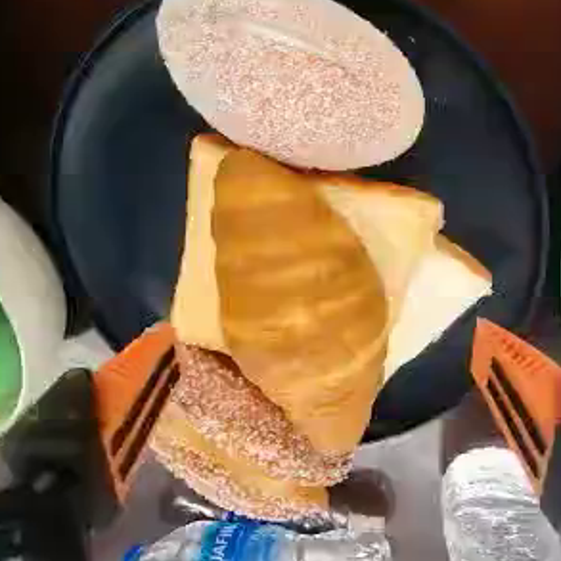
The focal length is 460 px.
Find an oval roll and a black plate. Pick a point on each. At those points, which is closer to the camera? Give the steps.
Oval roll: at (293, 66), depth ~ 15.6 cm
Black plate: at (121, 188), depth ~ 24.4 cm
Depths: 15.6 < 24.4
Answer: oval roll
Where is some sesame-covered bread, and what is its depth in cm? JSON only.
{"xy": [232, 447], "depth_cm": 22.3}
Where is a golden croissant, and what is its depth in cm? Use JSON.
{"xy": [301, 278], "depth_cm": 16.7}
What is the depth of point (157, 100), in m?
0.22
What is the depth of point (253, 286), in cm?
17.0
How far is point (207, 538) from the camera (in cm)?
31.9
